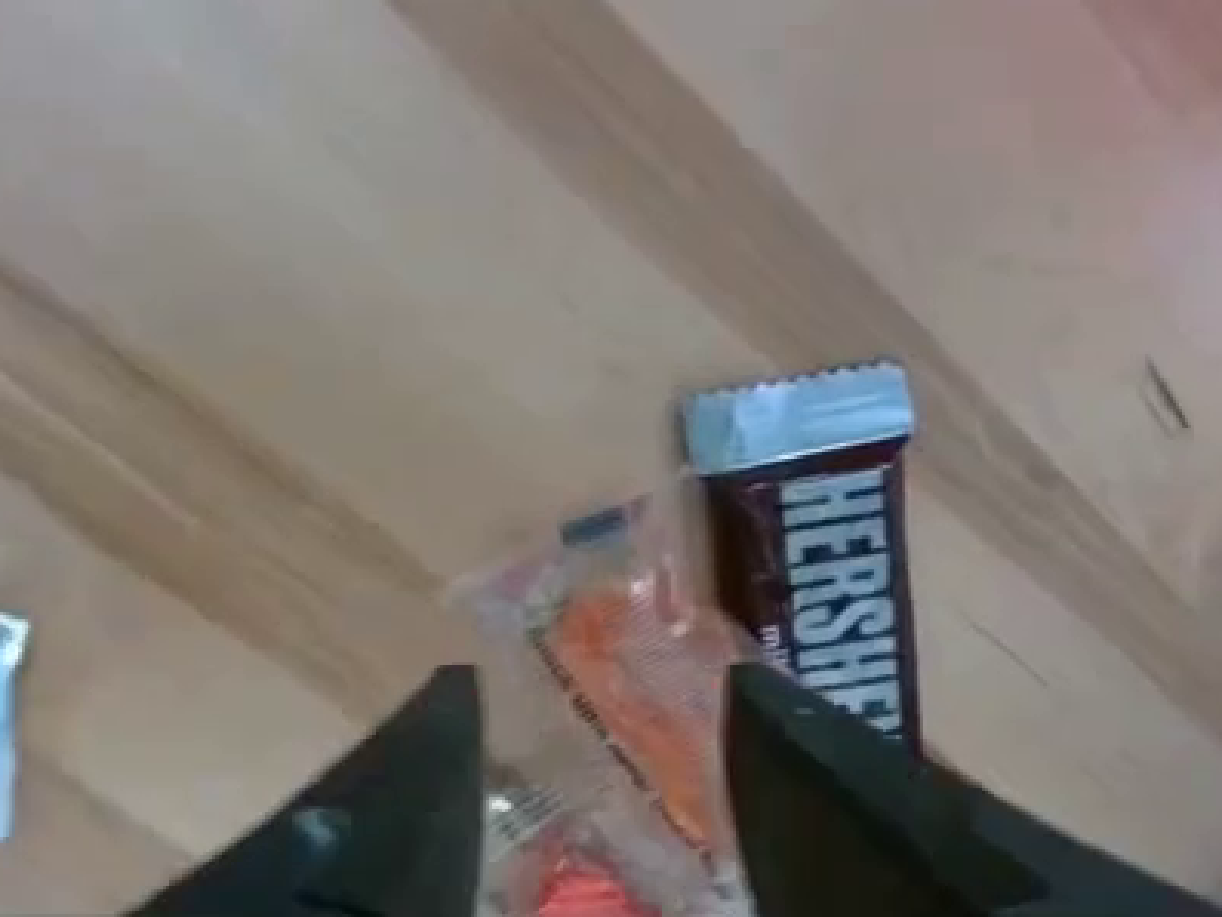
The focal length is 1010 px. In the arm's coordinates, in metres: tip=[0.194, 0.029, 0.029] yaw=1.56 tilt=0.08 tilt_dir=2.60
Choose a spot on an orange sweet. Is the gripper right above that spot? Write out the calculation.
Orange sweet: at (614, 783)
Spot straight below the gripper: (594, 594)
Error right in the image ≈ 0.003 m
Error up in the image ≈ -0.031 m
Image right, in the arm's axes = (cos(yaw), sin(yaw)) = (cos(1.56), sin(1.56)) = (0.011, 1.000)
Image up, in the arm's axes = (-sin(yaw), cos(yaw)) = (-1.000, 0.011)
Move = error right · image right + error up · image up = 0.003 · (0.011, 1.000) + (-0.031) · (-1.000, 0.011) = (0.031, 0.003) m
Goal = tip + move = (0.194, 0.029) + (0.031, 0.003) = (0.225, 0.032) m
Distance to move = √(0.031² + 0.003²) = 0.031 m
Lined up (within 0.02 m)? 0.031 ≥ 0.02, so no
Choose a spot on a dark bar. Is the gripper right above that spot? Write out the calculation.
Dark bar: at (823, 586)
Spot straight below the gripper: (594, 594)
Error right in the image ≈ 0.032 m
Error up in the image ≈ 0.002 m
Image right, in the arm's axes = (cos(yaw), sin(yaw)) = (cos(1.56), sin(1.56)) = (0.011, 1.000)
Image up, in the arm's axes = (-sin(yaw), cos(yaw)) = (-1.000, 0.011)
Move = error right · image right + error up · image up = 0.032 · (0.011, 1.000) + 0.002 · (-1.000, 0.011) = (-0.002, 0.032) m
Goal = tip + move = (0.194, 0.029) + (-0.002, 0.032) = (0.192, 0.061) m
Distance to move = √((-0.002)² + 0.032²) = 0.032 m
Lined up (within 0.02 m)? 0.032 ≥ 0.02, so no
